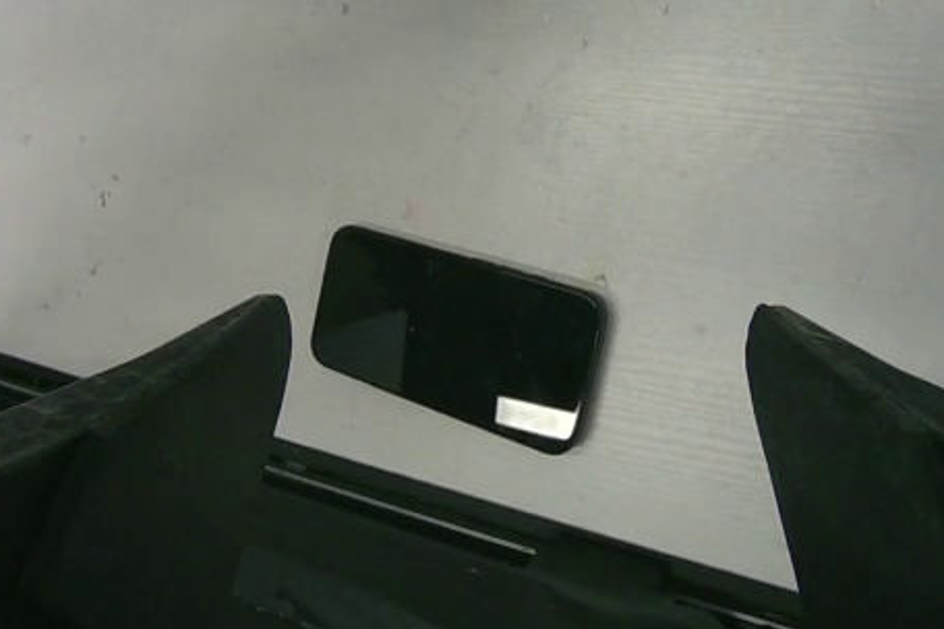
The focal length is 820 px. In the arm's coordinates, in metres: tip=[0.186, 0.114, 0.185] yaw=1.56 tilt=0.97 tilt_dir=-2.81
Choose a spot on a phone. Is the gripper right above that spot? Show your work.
Phone: pixel (481, 340)
Where the gripper would land: (734, 273)
Gap right in the picture ≈ -0.109 m
Gap up in the picture ≈ -0.032 m
Picture right, in the arm's axes = (cos(yaw), sin(yaw)) = (cos(1.56), sin(1.56)) = (0.011, 1.000)
Picture up, in the arm's axes = (-sin(yaw), cos(yaw)) = (-1.000, 0.011)
Move = gap right * picture right + gap up * picture up = -0.109 * (0.011, 1.000) + (-0.032) * (-1.000, 0.011) = (0.031, -0.109) m
Target = tip + move = (0.186, 0.114) + (0.031, -0.109) = (0.217, 0.005) m
Length of the move = sqrt(0.031^2 + (-0.109)^2) = 0.113 m
Lined up (within 0.02 m)? 0.113 >= 0.02, so no
